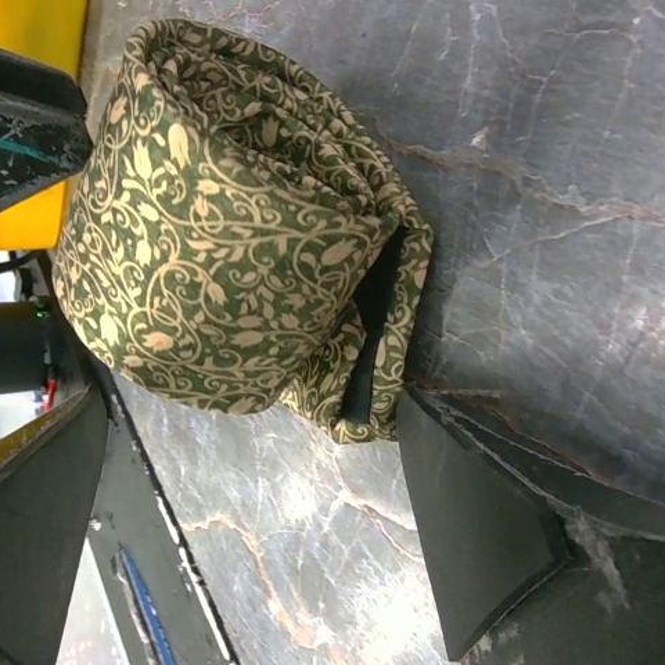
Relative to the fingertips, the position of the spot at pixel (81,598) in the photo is lower.
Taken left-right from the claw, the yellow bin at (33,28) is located 12.1 centimetres to the left.
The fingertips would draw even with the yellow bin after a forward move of 25.3 centimetres.
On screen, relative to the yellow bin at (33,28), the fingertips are lower.
